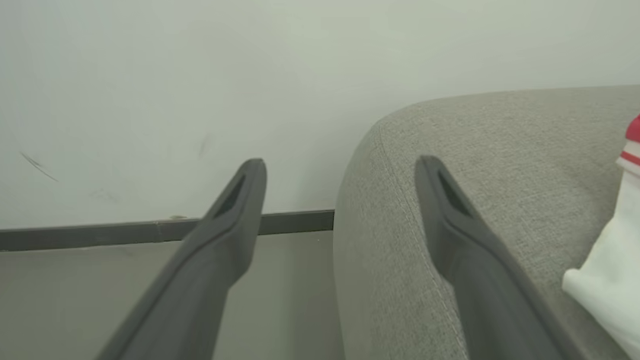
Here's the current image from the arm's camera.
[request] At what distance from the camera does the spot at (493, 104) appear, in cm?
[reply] Approximately 34.4 cm.
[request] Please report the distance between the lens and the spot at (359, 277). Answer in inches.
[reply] 12.2 in from the camera.
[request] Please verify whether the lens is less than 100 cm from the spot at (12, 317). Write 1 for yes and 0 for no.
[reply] 1
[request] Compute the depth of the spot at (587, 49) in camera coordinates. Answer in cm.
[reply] Around 56.8 cm.
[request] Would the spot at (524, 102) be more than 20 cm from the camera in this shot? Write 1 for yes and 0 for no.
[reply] 1
